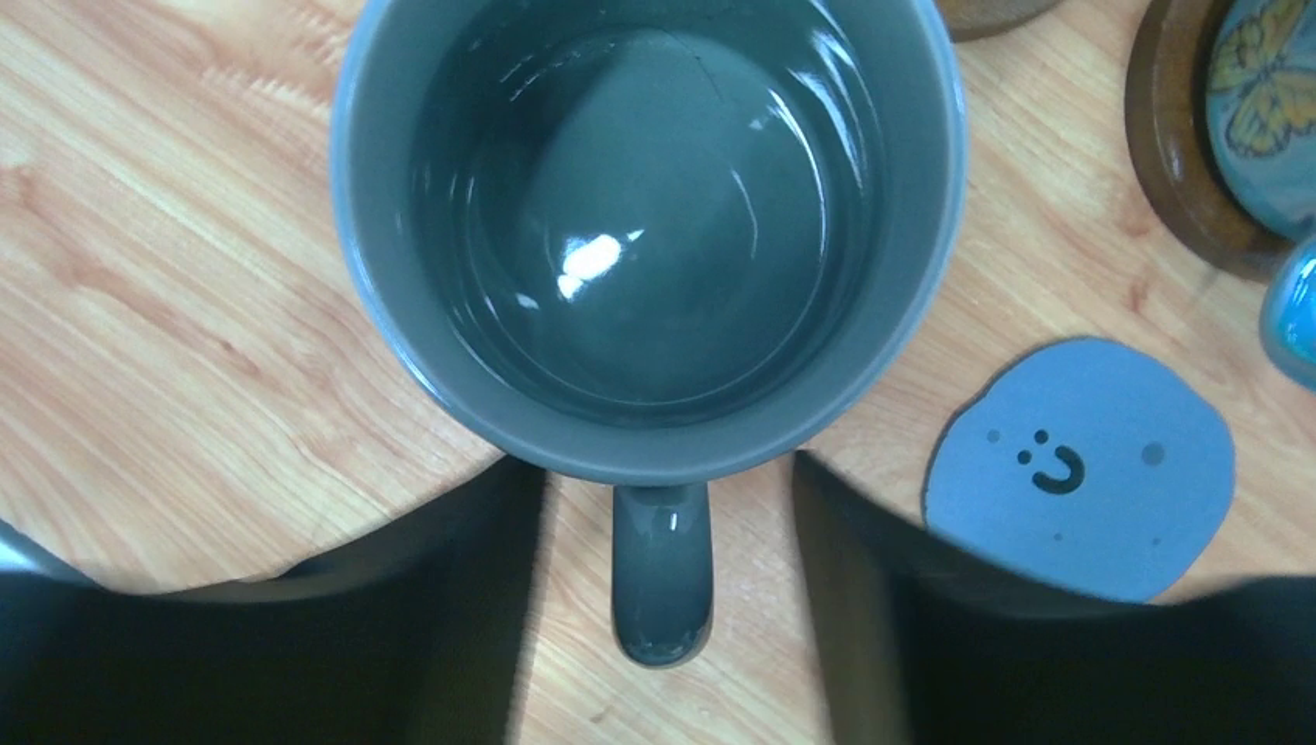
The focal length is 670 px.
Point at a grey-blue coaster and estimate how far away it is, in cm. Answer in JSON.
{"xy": [1080, 474], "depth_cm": 19.4}
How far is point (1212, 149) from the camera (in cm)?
17.0
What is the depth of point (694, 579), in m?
0.11
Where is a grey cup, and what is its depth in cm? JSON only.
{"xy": [651, 177], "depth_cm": 14.0}
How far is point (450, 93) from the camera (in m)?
0.11
